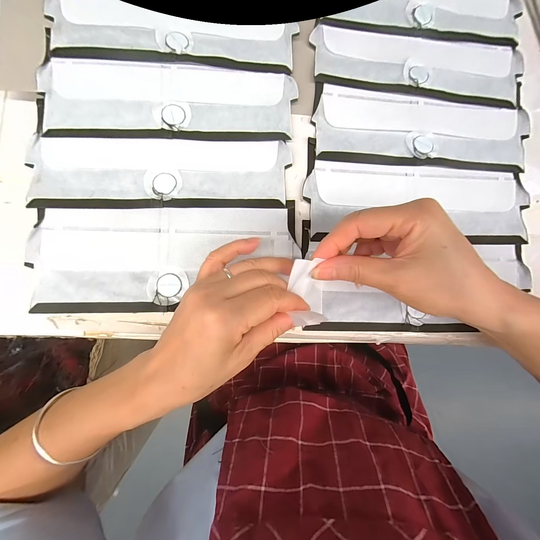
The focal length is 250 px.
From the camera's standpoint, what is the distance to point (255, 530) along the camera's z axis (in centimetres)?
18.2

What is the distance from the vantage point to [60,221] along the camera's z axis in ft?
0.749

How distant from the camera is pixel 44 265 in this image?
0.222 m

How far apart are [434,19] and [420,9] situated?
0.067ft

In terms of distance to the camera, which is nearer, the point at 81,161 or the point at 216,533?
the point at 216,533

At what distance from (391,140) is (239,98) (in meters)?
0.166

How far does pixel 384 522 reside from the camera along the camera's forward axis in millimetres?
180

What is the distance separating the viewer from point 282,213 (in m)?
0.252

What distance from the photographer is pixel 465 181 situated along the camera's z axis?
0.273 meters

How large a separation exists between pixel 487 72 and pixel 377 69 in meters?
0.128

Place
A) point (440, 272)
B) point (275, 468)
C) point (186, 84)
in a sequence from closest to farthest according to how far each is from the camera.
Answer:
point (440, 272), point (275, 468), point (186, 84)

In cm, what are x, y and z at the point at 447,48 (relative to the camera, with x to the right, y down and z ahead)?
(19.9, -24.8, 28.2)

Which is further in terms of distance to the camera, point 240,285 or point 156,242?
point 156,242

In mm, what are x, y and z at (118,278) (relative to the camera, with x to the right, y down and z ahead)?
(-137, 8, 228)

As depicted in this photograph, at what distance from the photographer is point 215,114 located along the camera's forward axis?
0.251 m

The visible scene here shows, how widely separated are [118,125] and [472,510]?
444 millimetres

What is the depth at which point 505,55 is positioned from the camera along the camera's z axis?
28.8 cm

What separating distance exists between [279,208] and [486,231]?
0.224 metres

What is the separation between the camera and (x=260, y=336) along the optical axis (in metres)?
0.186

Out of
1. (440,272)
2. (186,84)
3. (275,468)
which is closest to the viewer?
(440,272)

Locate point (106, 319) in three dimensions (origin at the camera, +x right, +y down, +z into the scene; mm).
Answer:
(-148, 45, 226)

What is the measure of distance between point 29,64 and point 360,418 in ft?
1.560

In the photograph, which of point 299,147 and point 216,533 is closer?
point 216,533
